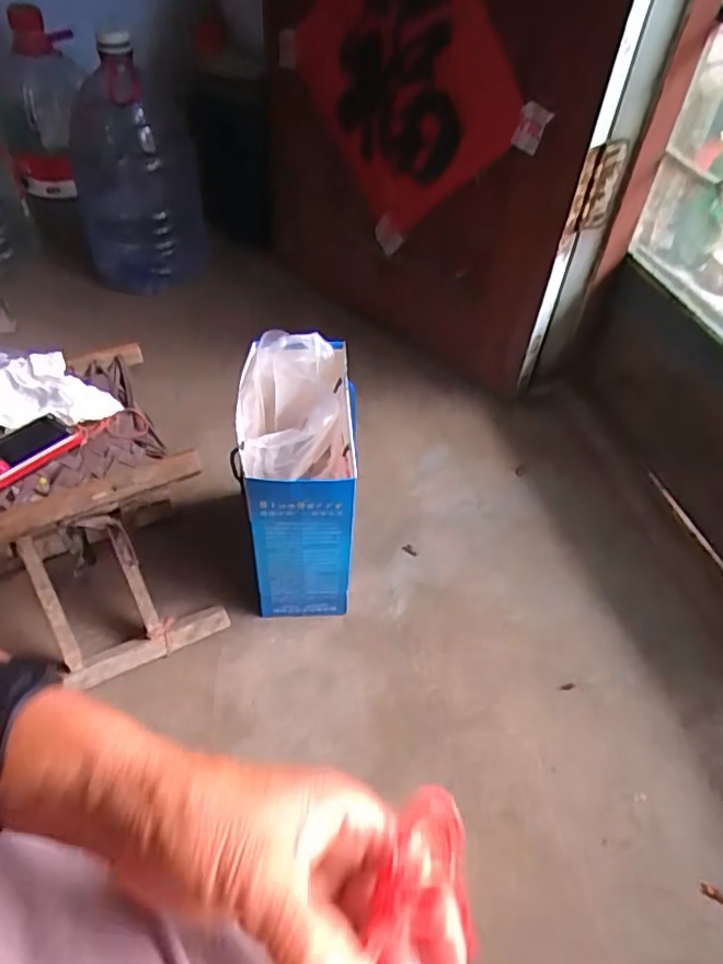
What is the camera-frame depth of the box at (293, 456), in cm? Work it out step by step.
Edge pixels: (293, 334), (293, 615)
Physical span across the line of sight ≈ 37.5 cm
Apparent span = 615 − 334 = 281 px
Focal length ≈ 640 px
Depth = focal length × physical span ÷ apparent span = 640 × 37.5 ÷ 281 = 85.4 cm
